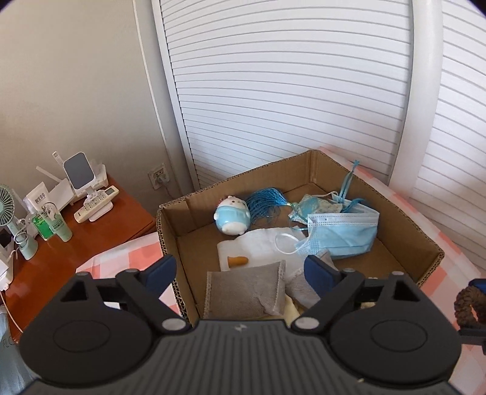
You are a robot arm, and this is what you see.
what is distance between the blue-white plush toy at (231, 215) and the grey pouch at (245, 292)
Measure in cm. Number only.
10.0
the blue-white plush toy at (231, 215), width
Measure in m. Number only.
0.046
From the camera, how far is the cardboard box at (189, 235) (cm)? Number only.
31.5
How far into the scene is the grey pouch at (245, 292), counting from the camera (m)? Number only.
0.213
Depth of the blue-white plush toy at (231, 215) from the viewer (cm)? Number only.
27.8
